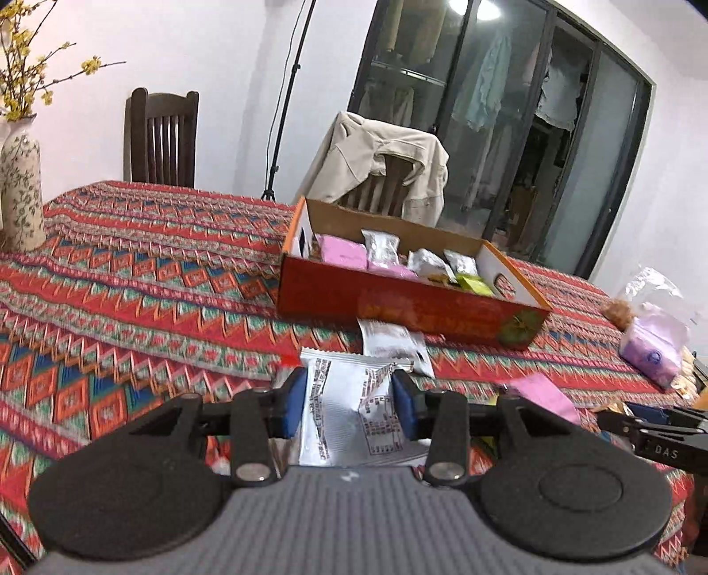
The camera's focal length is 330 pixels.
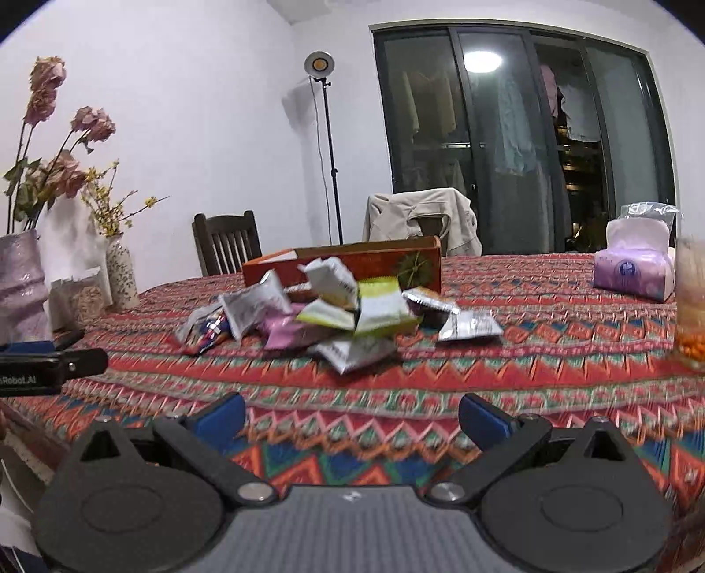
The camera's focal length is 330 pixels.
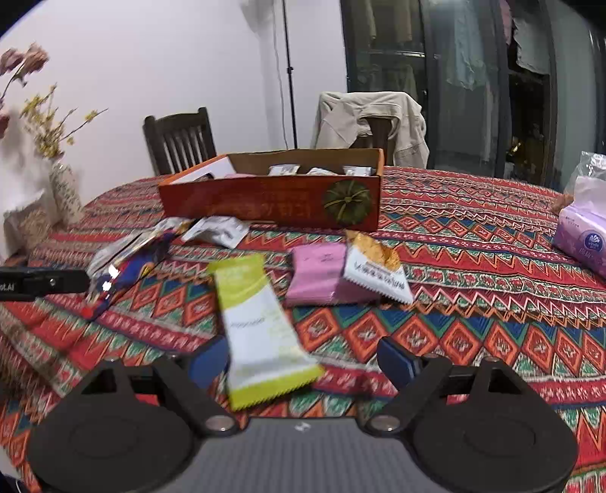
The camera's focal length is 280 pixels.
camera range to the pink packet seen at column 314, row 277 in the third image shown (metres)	0.23
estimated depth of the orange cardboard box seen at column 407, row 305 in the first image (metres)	0.34
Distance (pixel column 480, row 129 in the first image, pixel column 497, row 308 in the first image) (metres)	2.50
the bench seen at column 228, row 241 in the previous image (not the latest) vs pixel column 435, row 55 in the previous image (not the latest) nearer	bench seen at column 228, row 241 in the previous image (not the latest)
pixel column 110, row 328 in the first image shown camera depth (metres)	0.25
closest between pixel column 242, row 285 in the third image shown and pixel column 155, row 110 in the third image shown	pixel column 242, row 285 in the third image shown
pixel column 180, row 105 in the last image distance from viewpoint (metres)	1.00
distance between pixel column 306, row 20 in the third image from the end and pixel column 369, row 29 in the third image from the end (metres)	0.43
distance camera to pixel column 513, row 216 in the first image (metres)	3.58
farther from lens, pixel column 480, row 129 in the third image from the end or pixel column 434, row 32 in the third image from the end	pixel column 480, row 129 in the third image from the end
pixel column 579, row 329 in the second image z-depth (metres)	0.28
